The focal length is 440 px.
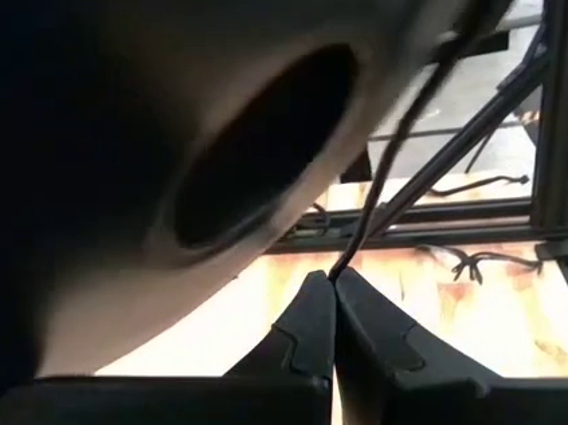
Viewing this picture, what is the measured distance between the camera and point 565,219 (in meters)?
0.515

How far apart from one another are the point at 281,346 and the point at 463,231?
550mm

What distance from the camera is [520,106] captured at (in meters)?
0.467

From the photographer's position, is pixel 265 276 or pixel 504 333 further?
pixel 265 276

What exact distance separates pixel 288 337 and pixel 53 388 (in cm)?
3.9

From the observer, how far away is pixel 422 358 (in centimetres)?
6.1

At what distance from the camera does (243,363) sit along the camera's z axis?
6.1cm

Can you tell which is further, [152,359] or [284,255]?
[284,255]

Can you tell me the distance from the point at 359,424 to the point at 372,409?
1.1cm

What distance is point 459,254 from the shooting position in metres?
0.526

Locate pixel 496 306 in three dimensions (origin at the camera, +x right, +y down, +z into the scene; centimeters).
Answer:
(23.5, 10.4, 47.2)

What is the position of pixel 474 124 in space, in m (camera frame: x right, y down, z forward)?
(0.214, -0.100, 0.482)

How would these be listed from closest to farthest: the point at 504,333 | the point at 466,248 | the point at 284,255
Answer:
the point at 504,333
the point at 466,248
the point at 284,255

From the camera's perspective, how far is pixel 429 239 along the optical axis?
1.864ft

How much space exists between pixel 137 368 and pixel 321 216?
322mm

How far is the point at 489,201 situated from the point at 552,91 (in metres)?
0.193

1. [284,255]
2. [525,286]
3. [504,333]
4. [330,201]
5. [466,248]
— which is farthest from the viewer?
[330,201]

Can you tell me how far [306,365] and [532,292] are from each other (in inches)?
19.82

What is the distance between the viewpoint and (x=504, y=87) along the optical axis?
454 mm

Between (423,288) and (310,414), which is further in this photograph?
(423,288)

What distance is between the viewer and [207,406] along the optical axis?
34 millimetres

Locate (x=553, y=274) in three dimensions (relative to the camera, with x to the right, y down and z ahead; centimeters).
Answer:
(31.2, 7.1, 49.1)

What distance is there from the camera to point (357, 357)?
0.079 metres
